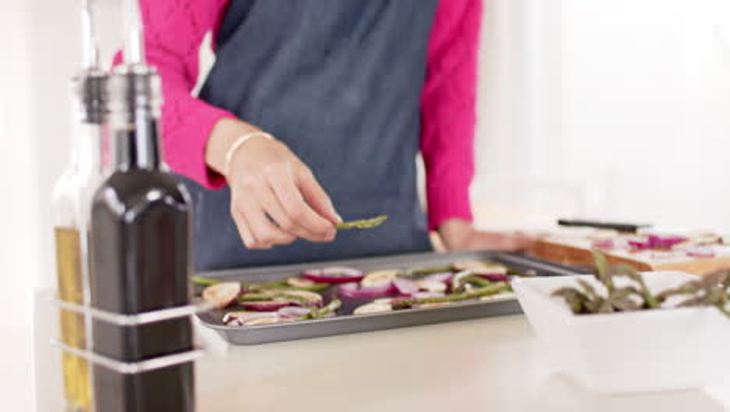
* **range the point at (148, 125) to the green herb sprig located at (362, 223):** 0.45 metres
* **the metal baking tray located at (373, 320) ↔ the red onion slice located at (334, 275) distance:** 0.20 metres
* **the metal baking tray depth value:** 1.05 metres
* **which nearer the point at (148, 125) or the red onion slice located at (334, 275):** the point at (148, 125)
